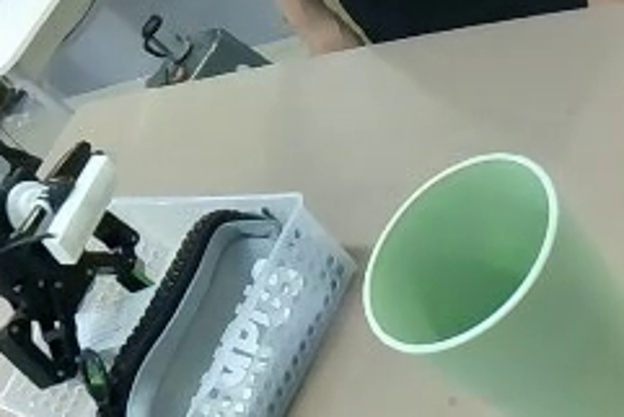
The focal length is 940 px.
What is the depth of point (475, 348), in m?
0.318
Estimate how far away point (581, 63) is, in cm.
58.6
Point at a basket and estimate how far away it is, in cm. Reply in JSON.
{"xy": [244, 363], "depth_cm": 58.4}
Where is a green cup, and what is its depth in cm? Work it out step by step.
Location: (568, 363)
Endpoints: (492, 403), (593, 246)
Size in the image = sqrt((593 - 492)^2 + (403 - 246)^2) = 187 px
Actual size ≈ 7.0 cm
Depth = focal length * actual size / size in the image = 940 * 7.0 / 187 = 35.2 cm
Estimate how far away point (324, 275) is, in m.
0.623
